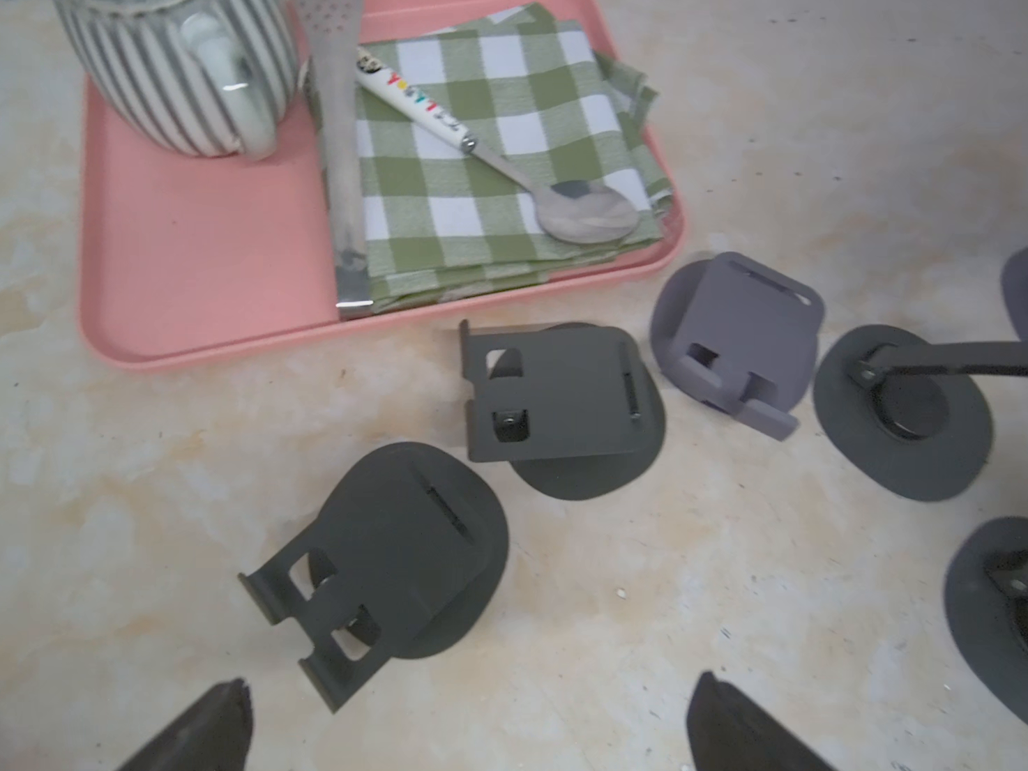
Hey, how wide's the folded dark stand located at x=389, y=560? approximately 9.2 centimeters
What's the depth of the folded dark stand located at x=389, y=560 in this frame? approximately 18.5 centimeters
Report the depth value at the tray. approximately 23.1 centimeters
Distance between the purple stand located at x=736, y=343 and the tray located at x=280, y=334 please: approximately 21.7 centimeters
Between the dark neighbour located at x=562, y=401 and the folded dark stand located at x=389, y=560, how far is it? approximately 9.6 centimeters
